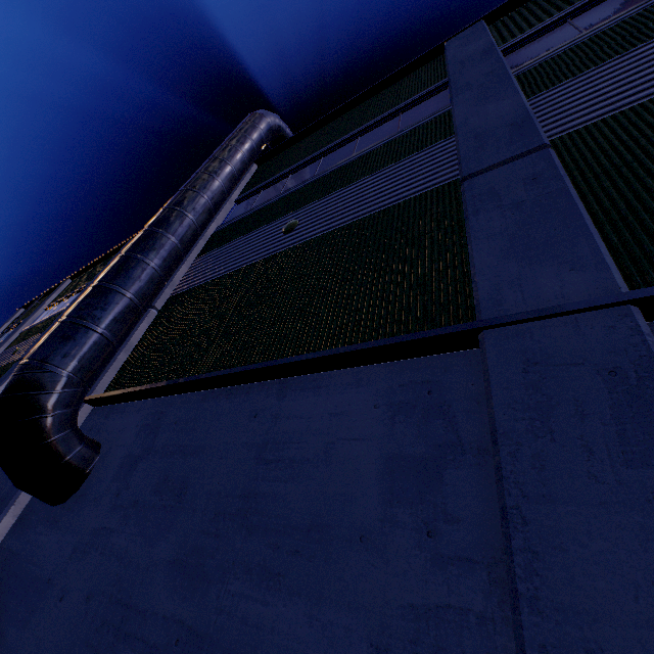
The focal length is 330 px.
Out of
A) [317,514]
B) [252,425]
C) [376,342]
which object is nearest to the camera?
[317,514]

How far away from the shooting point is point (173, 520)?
3410mm

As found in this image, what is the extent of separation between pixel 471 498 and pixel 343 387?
4.92ft

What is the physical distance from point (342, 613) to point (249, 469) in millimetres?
1529

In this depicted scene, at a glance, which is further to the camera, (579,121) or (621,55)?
(621,55)

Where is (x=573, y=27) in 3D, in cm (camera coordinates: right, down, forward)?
(455, -553, 603)

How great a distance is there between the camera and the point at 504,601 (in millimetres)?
1777

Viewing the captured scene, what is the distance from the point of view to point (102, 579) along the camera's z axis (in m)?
3.41

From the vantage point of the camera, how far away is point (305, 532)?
2.59 m

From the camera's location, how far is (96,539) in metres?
3.87

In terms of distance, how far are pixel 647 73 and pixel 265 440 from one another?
620cm

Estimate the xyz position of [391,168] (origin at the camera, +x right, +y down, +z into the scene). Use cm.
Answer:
(120, -294, 605)

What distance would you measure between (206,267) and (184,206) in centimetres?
144

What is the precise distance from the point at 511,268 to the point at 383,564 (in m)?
2.55

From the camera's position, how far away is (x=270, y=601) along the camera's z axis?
2.41 m

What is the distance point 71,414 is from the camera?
4871mm

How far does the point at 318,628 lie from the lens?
2.14m

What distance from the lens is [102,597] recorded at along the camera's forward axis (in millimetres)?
3262

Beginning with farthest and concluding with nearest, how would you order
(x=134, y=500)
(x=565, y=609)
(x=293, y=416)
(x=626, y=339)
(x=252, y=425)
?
(x=134, y=500)
(x=252, y=425)
(x=293, y=416)
(x=626, y=339)
(x=565, y=609)

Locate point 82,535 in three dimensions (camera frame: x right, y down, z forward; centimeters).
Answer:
(-302, 258, 404)

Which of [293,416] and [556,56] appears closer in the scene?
[293,416]

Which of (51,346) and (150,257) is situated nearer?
(51,346)

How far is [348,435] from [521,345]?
5.20 ft
